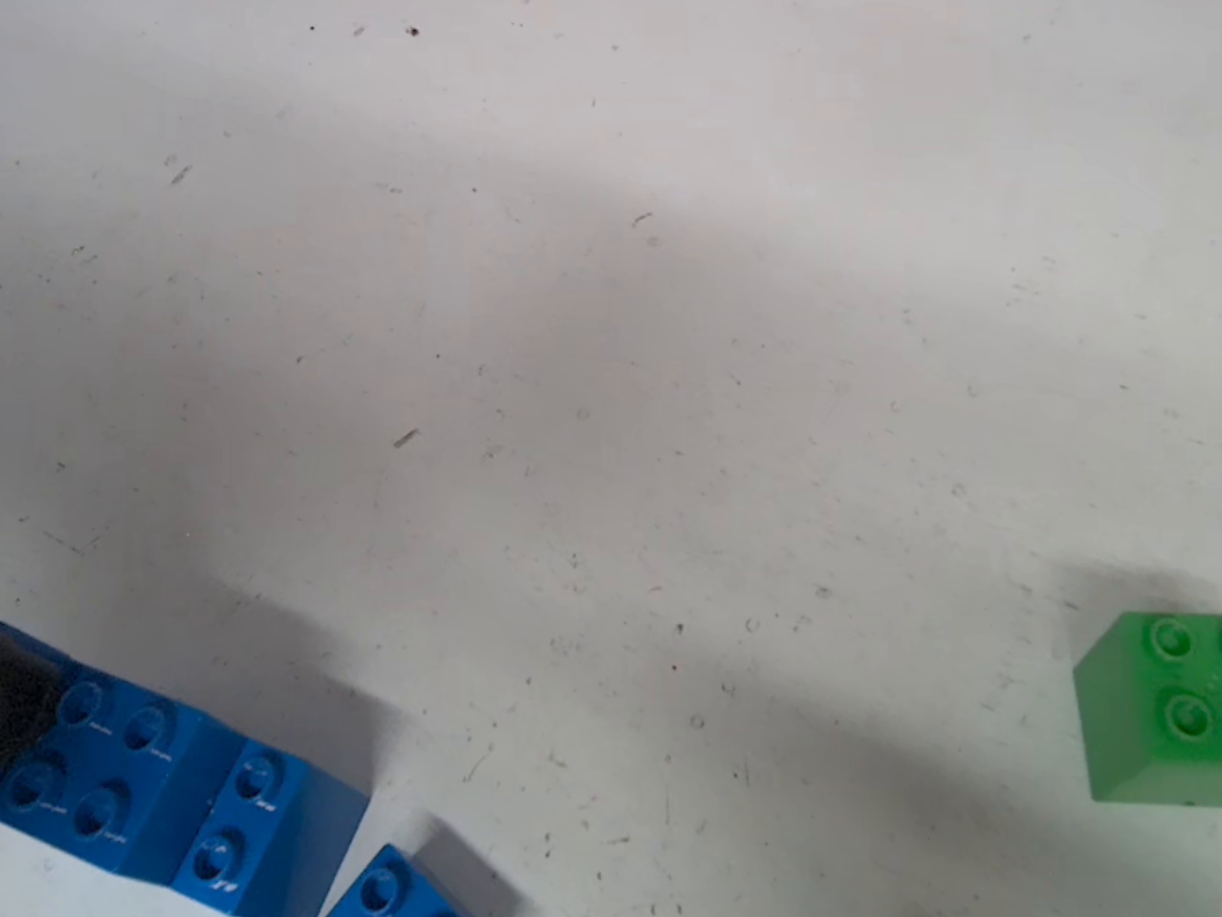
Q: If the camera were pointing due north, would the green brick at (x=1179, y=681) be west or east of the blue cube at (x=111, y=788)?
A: east
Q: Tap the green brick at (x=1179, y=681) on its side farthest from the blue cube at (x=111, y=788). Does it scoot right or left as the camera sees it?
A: left
